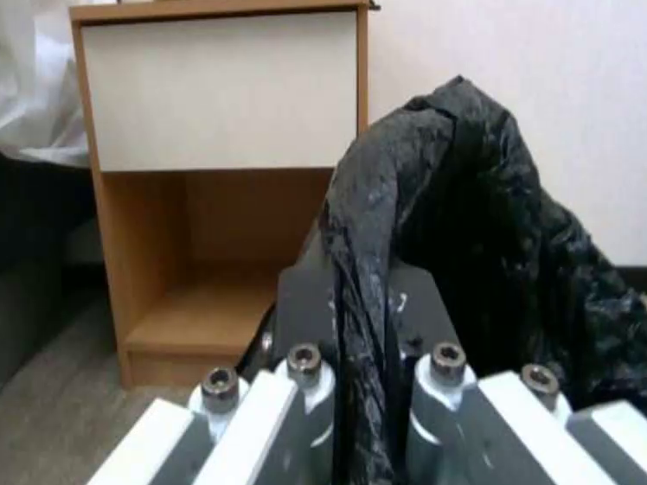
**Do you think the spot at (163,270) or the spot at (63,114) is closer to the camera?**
spot at (63,114)

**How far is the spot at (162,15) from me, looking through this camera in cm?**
52.7

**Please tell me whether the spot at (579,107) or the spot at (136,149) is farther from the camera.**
spot at (579,107)

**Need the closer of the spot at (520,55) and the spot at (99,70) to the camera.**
spot at (99,70)

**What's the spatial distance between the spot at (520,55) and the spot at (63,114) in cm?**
78.7

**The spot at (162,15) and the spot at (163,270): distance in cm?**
36.9

